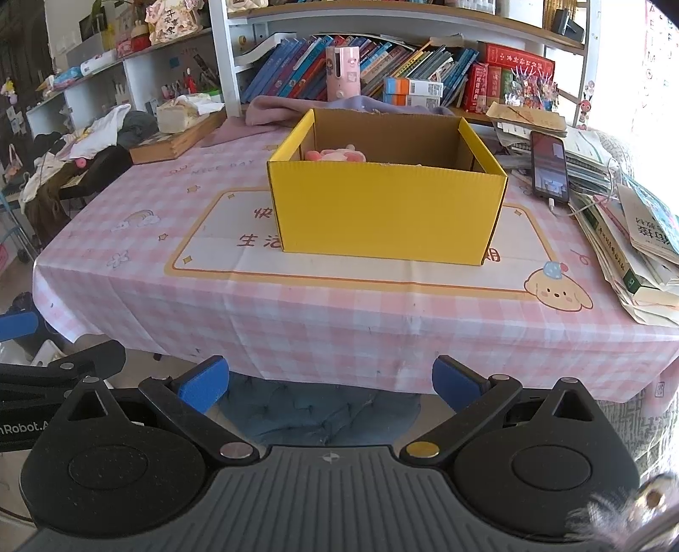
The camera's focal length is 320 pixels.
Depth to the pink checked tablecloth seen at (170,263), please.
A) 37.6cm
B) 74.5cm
A)
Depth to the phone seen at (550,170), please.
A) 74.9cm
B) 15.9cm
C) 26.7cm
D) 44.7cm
D)
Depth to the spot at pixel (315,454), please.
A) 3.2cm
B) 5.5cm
B)
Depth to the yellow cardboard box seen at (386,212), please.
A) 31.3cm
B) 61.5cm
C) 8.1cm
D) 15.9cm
A)
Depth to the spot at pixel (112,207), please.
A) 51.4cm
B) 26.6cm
A)
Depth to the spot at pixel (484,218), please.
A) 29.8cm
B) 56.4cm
A)
